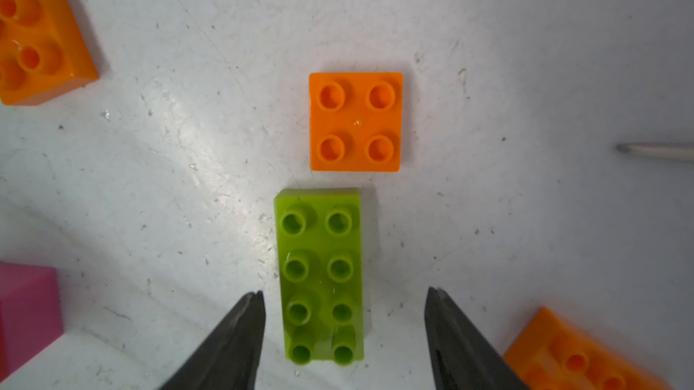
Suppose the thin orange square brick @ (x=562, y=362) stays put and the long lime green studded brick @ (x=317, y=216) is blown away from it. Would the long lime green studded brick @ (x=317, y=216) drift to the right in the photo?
No.

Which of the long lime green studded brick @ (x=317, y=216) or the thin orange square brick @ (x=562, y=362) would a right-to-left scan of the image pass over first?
The thin orange square brick.

